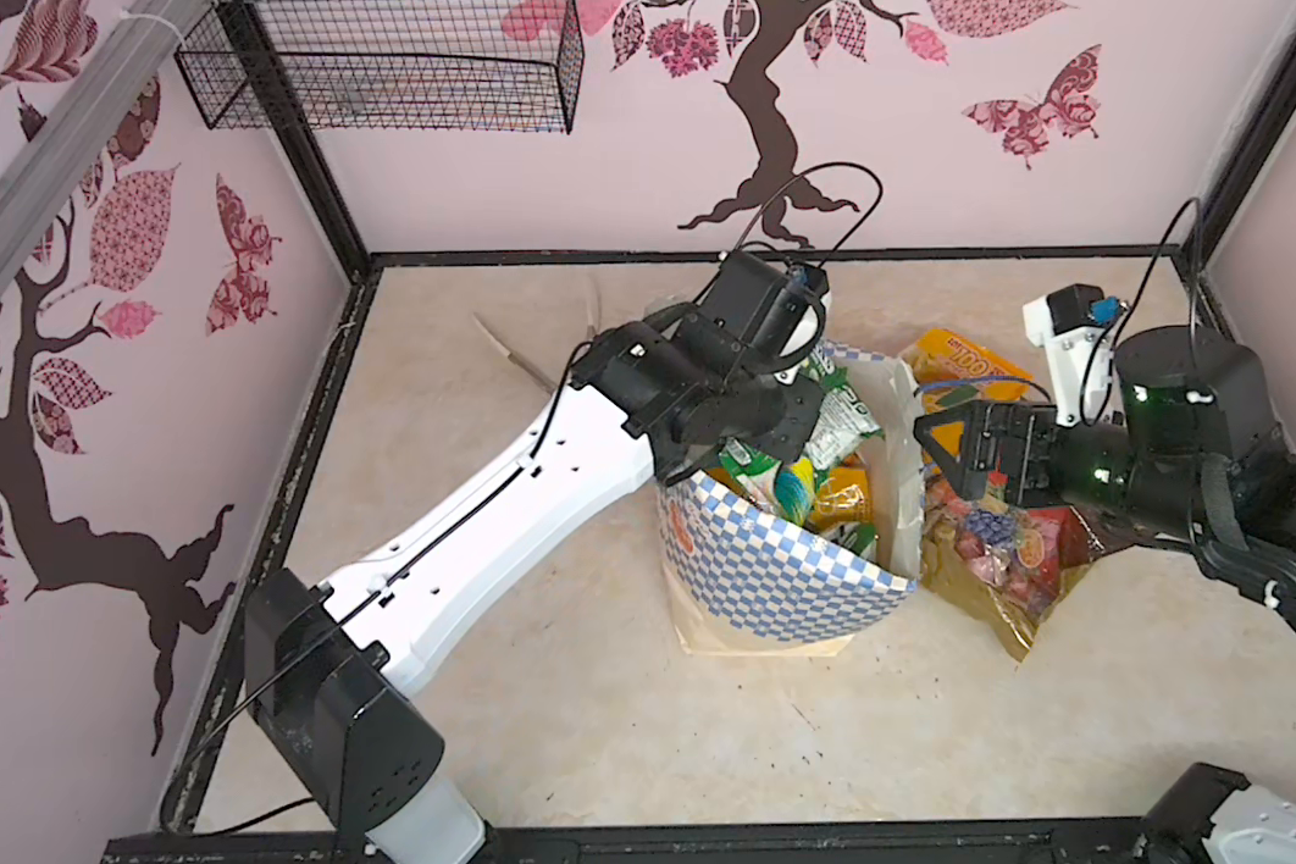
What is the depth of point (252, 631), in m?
0.444
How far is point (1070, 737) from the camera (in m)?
0.840
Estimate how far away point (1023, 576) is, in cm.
87.8
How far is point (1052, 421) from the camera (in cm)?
57.1
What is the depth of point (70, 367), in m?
0.753
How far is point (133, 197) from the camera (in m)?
0.832
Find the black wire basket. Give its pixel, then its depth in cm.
(360, 60), 124.1 cm
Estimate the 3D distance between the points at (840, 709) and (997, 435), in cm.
41.4
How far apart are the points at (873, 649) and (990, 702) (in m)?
0.120
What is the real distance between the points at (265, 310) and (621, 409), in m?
0.746
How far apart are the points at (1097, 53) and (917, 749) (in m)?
0.806
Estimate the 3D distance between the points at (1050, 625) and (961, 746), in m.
0.149
